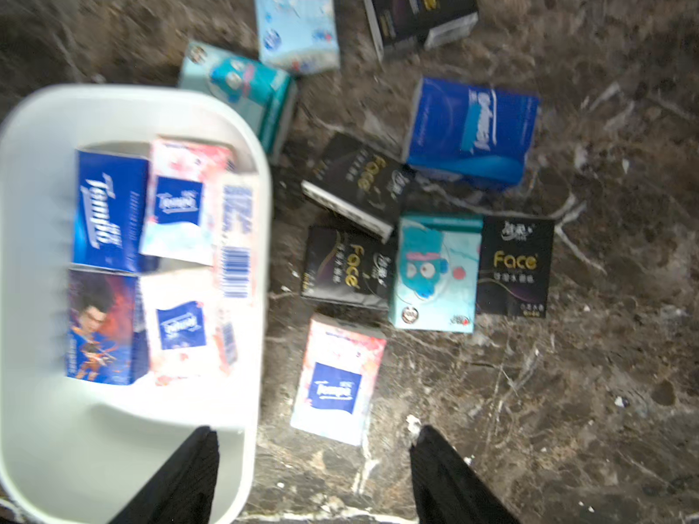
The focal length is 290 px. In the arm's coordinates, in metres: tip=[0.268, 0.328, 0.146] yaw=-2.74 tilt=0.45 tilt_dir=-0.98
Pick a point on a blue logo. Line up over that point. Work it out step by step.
Blue logo: at (337, 381)
Where the gripper would land: (325, 344)
Error right in the image ≈ 0.008 m
Error up in the image ≈ -0.023 m
Image right, in the arm's axes = (cos(yaw), sin(yaw)) = (cos(-2.74), sin(-2.74)) = (-0.920, -0.391)
Image up, in the arm's axes = (-sin(yaw), cos(yaw)) = (0.391, -0.920)
Move = error right · image right + error up · image up = 0.008 · (-0.920, -0.391) + (-0.023) · (0.391, -0.920) = (-0.016, 0.018) m
Target = tip + move = (0.268, 0.328) + (-0.016, 0.018) = (0.252, 0.346) m
Distance to move = √((-0.016)² + 0.018²) = 0.024 m
Lined up before moving (within 0.02 m)? 0.024 ≥ 0.02, so no
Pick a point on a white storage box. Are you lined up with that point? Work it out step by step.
White storage box: at (31, 227)
Where the gripper would land: (325, 344)
Error right in the image ≈ -0.187 m
Error up in the image ≈ 0.072 m
Image right, in the arm's axes = (cos(yaw), sin(yaw)) = (cos(-2.74), sin(-2.74)) = (-0.920, -0.391)
Image up, in the arm's axes = (-sin(yaw), cos(yaw)) = (0.391, -0.920)
Move = error right · image right + error up · image up = -0.187 · (-0.920, -0.391) + 0.072 · (0.391, -0.920) = (0.200, 0.007) m
Target = tip + move = (0.268, 0.328) + (0.200, 0.007) = (0.468, 0.335) m
Distance to move = √(0.200² + 0.007²) = 0.200 m
Lined up (within 0.02 m)? 0.200 ≥ 0.02, so no
